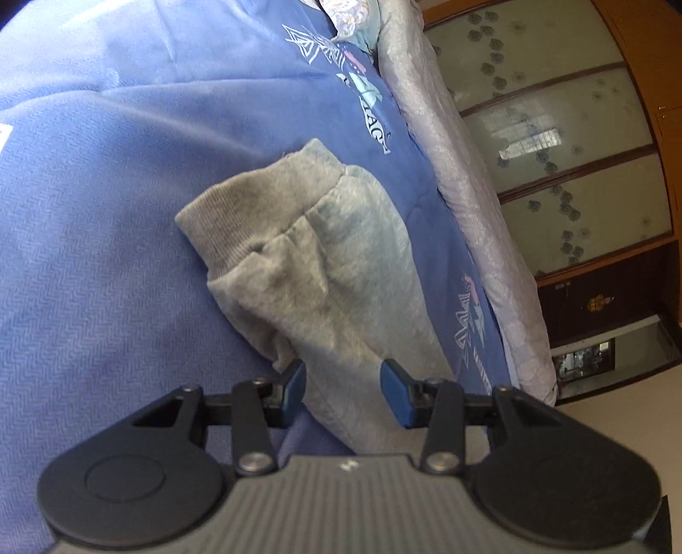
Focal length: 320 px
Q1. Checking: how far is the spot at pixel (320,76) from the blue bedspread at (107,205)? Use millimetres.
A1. 361 mm

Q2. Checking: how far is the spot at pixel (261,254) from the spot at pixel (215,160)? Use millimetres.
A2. 87 mm

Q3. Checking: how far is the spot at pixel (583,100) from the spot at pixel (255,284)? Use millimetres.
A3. 2308 mm

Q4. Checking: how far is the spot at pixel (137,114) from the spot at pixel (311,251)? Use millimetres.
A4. 142 mm

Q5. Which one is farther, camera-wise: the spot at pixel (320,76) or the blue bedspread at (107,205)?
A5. the spot at pixel (320,76)

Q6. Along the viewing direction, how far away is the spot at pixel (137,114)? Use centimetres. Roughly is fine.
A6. 14 cm

